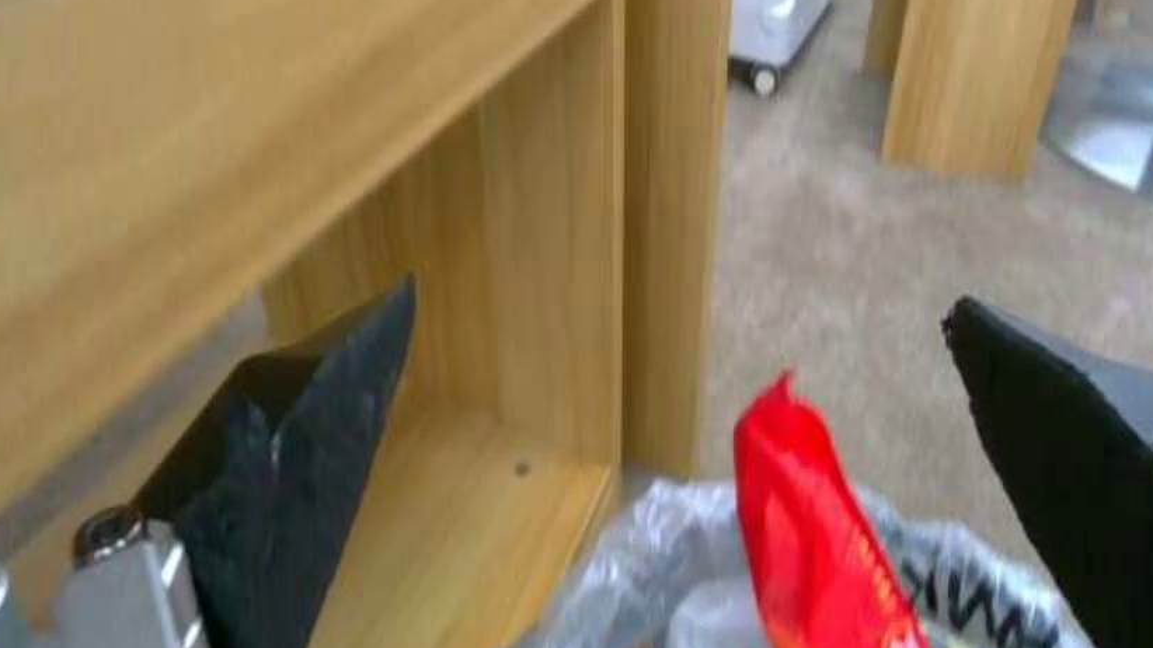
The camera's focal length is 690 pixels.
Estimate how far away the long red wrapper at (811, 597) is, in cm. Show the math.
True size ≈ 5.8 cm
Edge pixels: (762, 620), (889, 562)
Size in pixels = sqrt((889 - 762)^2 + (620 - 562)^2) = 140 px
Depth = focal length * true size / size in pixels = 690 * 5.8 / 140 = 28.6 cm
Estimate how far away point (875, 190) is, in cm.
114.5
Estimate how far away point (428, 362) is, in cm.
65.6
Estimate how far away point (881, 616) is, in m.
0.28
